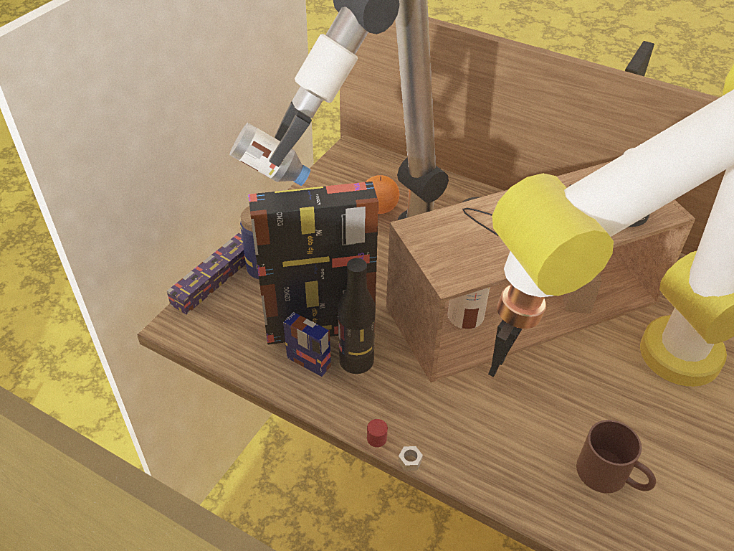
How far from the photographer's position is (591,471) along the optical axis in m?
1.094

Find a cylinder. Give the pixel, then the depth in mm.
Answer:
[377, 432], 1143 mm

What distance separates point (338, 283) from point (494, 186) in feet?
1.795

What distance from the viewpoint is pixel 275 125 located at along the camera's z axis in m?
1.666

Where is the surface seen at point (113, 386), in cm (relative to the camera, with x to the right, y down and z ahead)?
(-51.5, 22.5, 151.0)

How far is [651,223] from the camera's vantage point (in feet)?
4.018

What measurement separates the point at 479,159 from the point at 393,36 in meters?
0.312

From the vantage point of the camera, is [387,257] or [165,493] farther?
[387,257]

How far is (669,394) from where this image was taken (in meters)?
1.239

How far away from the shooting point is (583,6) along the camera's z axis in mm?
4158

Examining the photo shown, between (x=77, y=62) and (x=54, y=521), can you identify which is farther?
(x=77, y=62)

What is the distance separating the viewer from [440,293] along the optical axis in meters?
1.109

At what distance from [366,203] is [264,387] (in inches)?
14.28

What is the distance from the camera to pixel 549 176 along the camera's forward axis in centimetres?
92.3

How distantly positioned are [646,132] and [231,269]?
0.805m

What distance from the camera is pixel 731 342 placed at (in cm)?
131.9

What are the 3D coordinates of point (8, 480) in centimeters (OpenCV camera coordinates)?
(-37.4, 21.4, 77.6)

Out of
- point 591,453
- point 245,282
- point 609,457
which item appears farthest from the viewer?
point 245,282

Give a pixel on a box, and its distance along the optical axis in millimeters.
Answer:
(312,250), 1160 millimeters
